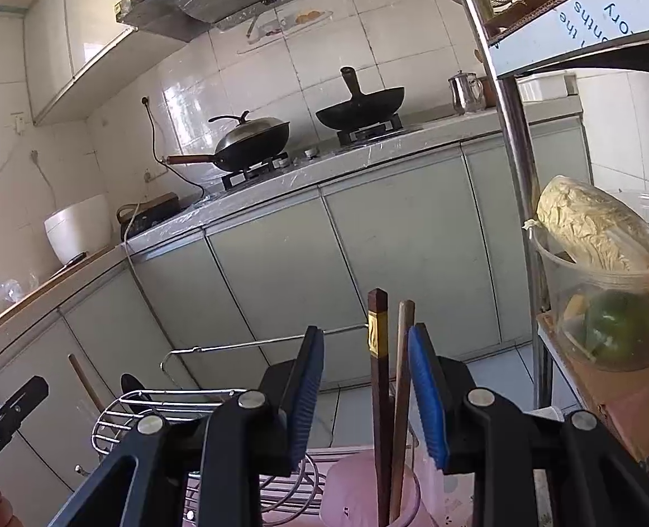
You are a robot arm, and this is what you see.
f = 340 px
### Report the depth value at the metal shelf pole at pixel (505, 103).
about 35.3 centimeters

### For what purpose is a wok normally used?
Cooking or frying food

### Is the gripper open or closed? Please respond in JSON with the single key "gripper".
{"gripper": "open"}

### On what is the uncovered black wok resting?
On a gas burner

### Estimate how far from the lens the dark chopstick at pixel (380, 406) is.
about 16.7 centimeters

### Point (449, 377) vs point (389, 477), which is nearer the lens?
point (449, 377)

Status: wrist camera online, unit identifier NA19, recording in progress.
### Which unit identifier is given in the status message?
The unit identifier given in the status message is NA19.

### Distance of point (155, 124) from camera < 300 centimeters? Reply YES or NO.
YES

